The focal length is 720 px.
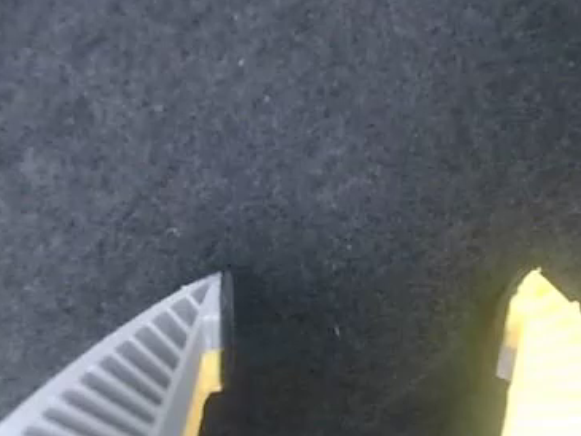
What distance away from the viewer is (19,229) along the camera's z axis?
11.3 centimetres

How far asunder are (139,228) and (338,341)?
0.041m

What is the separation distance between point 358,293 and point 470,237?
0.021 meters

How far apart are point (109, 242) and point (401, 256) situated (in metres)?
0.049

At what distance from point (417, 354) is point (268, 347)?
0.028 meters

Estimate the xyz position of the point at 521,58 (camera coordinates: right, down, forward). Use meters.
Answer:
(0.036, -0.025, 0.113)

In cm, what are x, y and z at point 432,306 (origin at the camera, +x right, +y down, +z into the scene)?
(2.5, 1.6, 12.9)

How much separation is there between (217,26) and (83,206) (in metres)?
0.035

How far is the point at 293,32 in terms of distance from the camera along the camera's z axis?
0.110 meters

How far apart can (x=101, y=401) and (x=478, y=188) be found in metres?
0.067

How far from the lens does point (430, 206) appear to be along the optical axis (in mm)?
120

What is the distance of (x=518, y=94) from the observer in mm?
115

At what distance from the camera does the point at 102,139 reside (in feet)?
0.360

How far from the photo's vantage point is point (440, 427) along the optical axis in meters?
0.138

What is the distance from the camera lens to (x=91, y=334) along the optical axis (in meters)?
0.120

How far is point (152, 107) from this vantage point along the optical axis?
109 millimetres

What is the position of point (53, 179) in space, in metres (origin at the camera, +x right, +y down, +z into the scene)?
(-0.036, -0.006, 0.111)

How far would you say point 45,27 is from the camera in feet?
0.342
